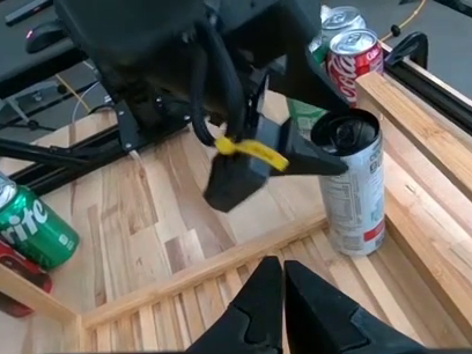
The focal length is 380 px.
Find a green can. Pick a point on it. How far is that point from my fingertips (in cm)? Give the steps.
Where the fingertips would meet: pixel (291, 271), depth ≈ 10.9 cm
Green can: pixel (14, 214), depth ≈ 43.8 cm
Forward = object depth − fingertip depth = 43.8 − 10.9 = 32.9 cm
Right of the fingertips ≈ -29.5 cm
Down from the fingertips ≈ -1.0 cm
Distance = √(forward² + right² + down²) = √(32.9² + (-29.5)² + (-1.0)²) = 44.2 cm
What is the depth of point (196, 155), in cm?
58.7
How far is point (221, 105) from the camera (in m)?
0.25
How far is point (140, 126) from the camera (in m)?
0.63
